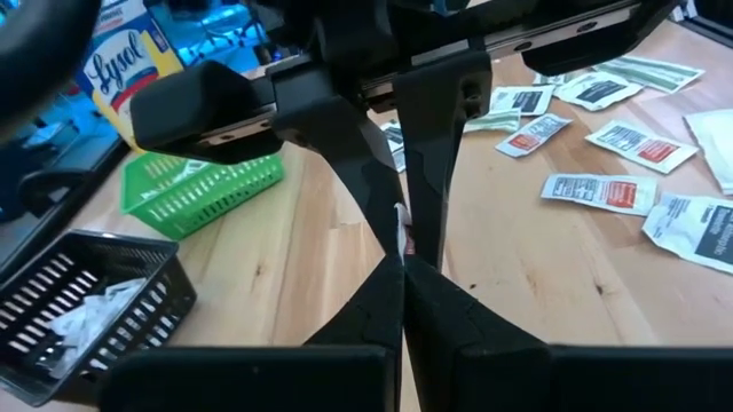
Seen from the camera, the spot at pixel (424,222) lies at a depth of 0.15m.
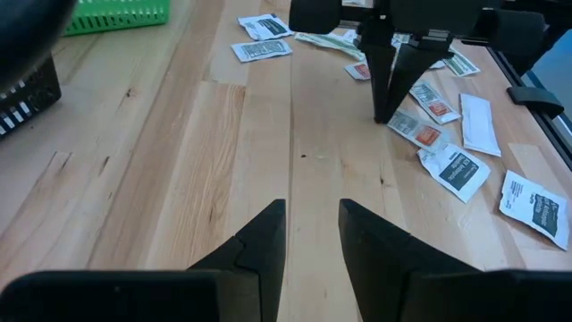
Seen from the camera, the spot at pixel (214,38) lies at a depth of 0.33m.
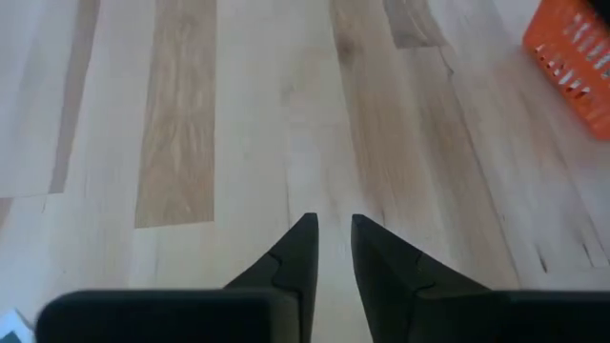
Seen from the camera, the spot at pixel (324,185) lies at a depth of 0.19m.
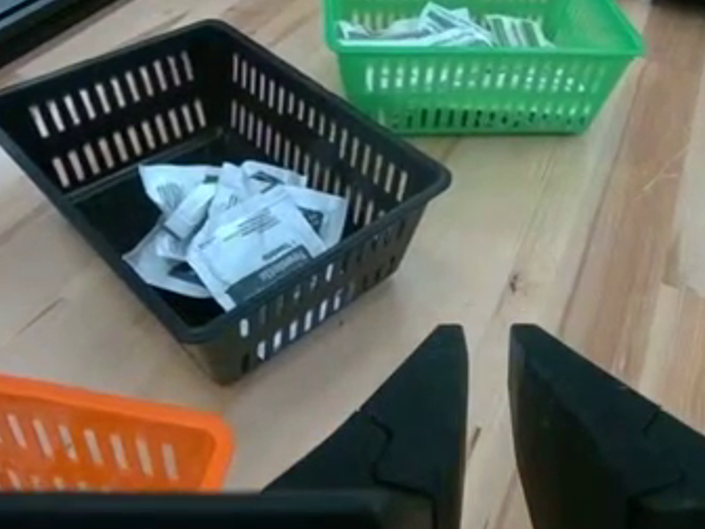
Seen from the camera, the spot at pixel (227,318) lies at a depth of 0.21m.
